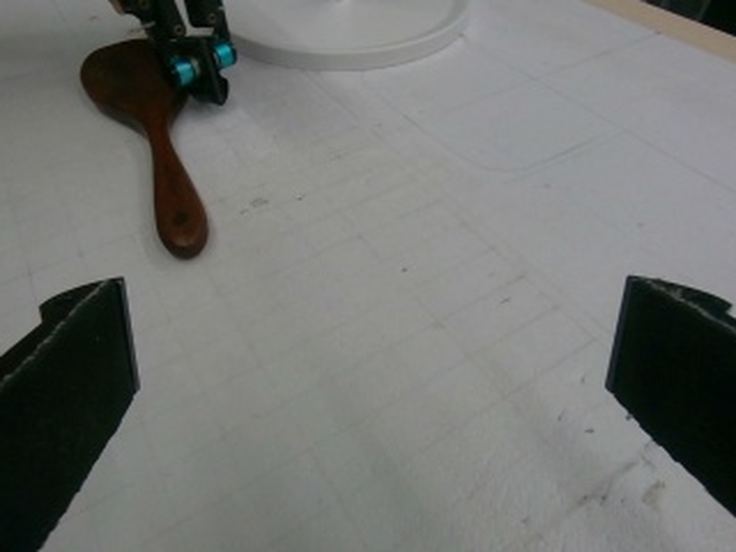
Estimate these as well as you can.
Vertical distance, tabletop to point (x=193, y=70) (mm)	28
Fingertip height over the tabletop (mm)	78
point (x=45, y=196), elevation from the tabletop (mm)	0
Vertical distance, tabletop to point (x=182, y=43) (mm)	40
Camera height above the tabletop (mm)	167
